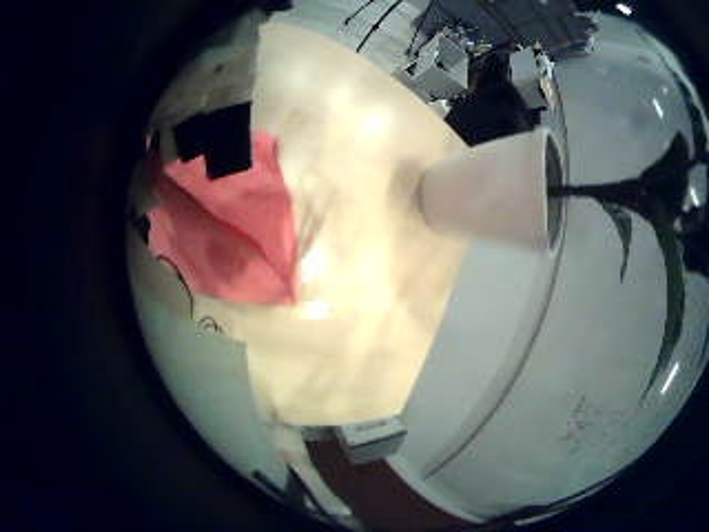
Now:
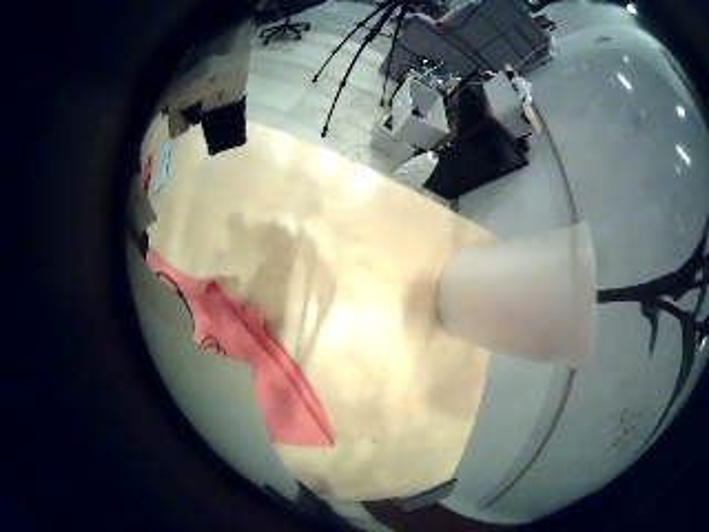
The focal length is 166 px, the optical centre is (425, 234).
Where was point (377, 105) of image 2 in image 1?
[404, 53]
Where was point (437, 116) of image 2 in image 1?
[459, 72]
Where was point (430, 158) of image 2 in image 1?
[444, 105]
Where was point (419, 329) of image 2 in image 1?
[400, 204]
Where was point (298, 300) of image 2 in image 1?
[309, 142]
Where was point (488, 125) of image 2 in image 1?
[505, 89]
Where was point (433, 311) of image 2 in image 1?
[415, 198]
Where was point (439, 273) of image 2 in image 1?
[426, 168]
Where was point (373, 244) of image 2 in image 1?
[378, 123]
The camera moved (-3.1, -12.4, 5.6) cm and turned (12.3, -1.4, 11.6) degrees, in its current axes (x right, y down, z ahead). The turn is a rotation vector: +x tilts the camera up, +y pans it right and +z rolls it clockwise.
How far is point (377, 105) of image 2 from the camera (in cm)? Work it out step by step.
Match in image 1: (404, 53)
Lens distortion: too large to triangulate
Estimated depth ≈ 116.2 cm
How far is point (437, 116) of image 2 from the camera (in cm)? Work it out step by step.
Match in image 1: (459, 72)
Lens distortion: too large to triangulate
Estimated depth ≈ 99.5 cm
